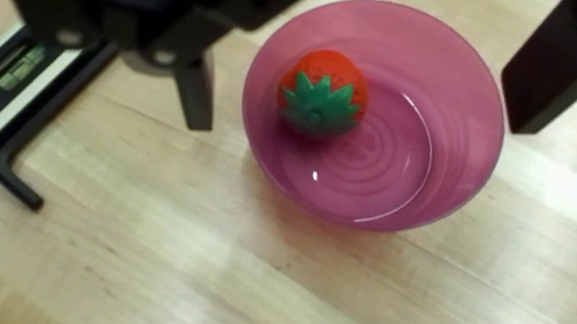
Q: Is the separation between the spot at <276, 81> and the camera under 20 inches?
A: Yep
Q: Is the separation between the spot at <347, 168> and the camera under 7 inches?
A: Nope
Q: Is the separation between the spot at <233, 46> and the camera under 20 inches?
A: Yep
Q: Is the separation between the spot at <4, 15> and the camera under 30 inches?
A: Yep
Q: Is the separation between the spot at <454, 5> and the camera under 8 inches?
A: Nope
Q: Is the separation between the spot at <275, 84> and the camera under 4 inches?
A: Nope
